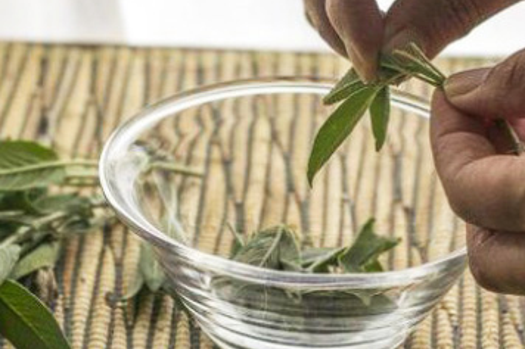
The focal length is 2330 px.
- I want to know how far the clear glass bowl is from the camera. Tell me briefly.
- Roughly 88.2 cm.
